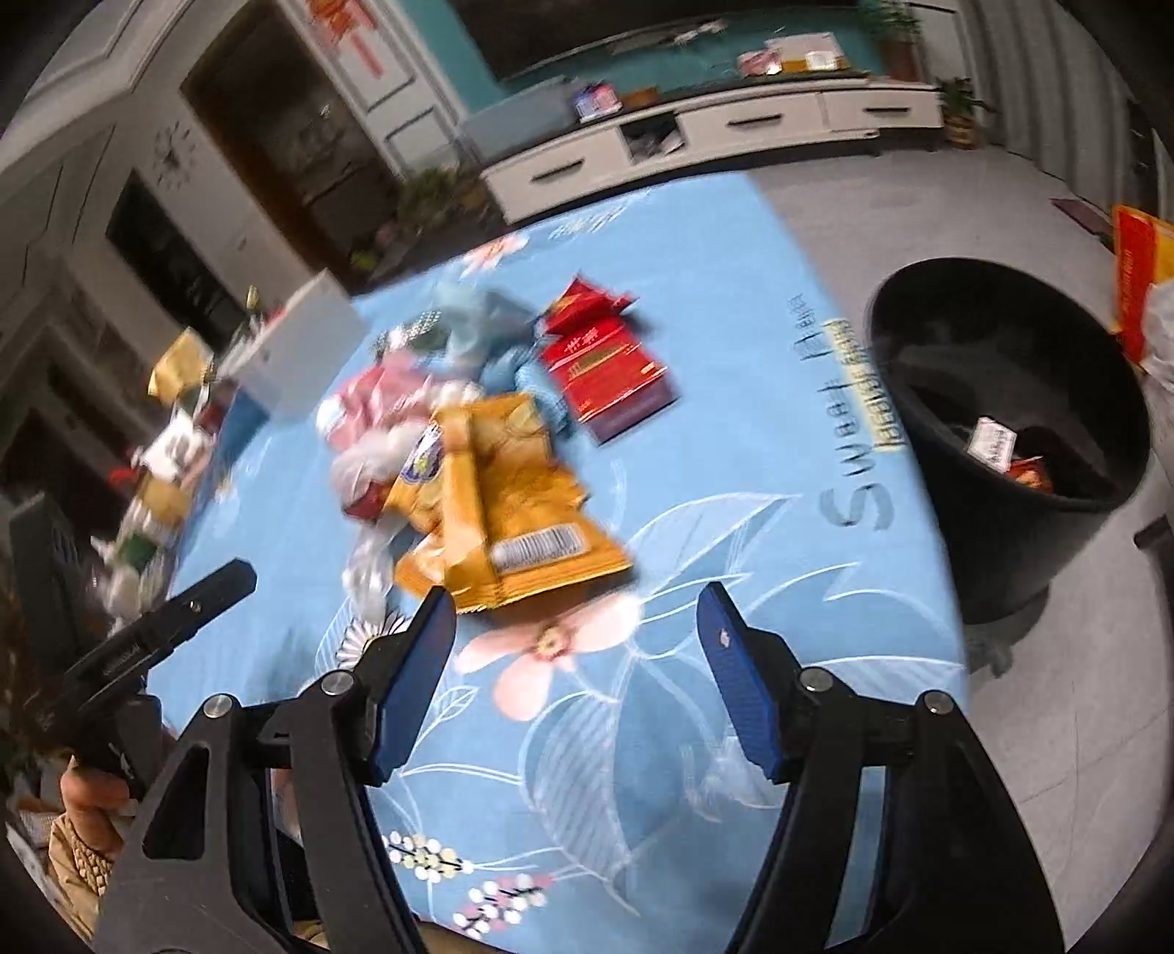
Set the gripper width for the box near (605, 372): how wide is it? A grasp on the box near (605, 372) requires a jaw opening of about 5.5 centimetres.
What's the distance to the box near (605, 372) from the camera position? In this image, the depth of the box near (605, 372) is roughly 26.8 centimetres.
